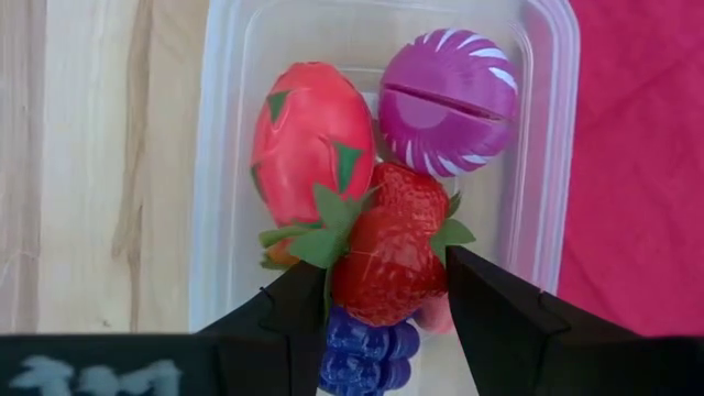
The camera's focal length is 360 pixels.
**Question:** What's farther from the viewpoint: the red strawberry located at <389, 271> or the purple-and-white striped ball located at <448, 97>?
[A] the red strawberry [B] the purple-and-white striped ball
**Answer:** B

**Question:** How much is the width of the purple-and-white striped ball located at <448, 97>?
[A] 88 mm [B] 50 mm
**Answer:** B

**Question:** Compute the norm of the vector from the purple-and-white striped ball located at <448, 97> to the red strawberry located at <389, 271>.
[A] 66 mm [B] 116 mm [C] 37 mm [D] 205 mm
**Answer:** A

